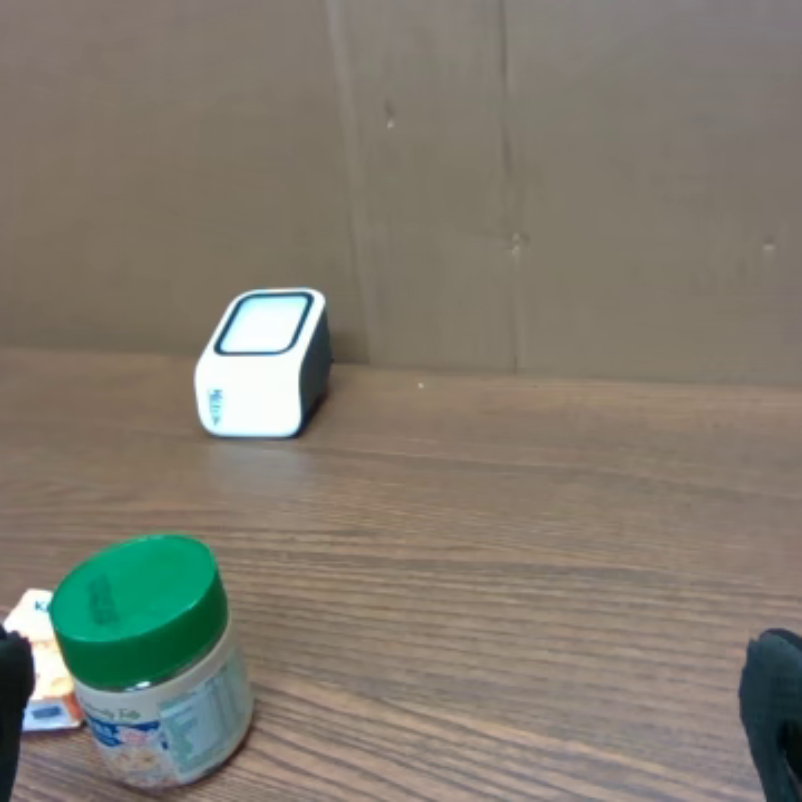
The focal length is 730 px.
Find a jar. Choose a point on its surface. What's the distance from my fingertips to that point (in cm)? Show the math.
Where the fingertips would meet: at (397, 663), depth ≈ 9.5 cm
Jar: at (141, 615), depth ≈ 26.9 cm
Forward = object depth − fingertip depth = 26.9 − 9.5 = 17.4 cm
Right of the fingertips ≈ -9.6 cm
Down from the fingertips ≈ 4.7 cm
Straight-line distance = √(forward² + right² + down²) = √(17.4² + (-9.6)² + 4.7²) = 20.4 cm
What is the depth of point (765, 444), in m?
0.49
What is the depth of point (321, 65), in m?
0.60
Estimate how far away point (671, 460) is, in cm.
48.8
